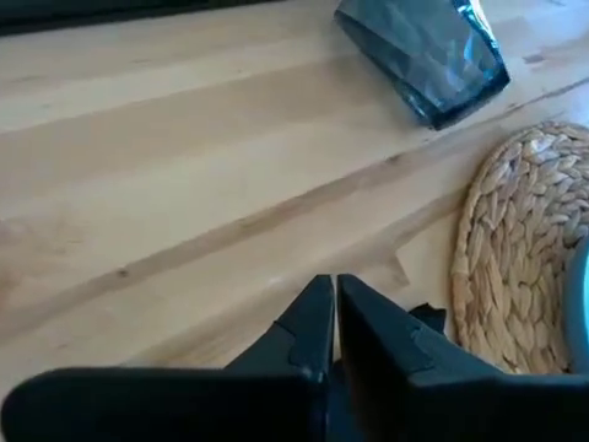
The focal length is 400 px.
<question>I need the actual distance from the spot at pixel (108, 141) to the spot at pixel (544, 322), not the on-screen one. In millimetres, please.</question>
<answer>Just about 320 mm.</answer>
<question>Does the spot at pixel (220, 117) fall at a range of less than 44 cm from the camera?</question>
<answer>Yep</answer>
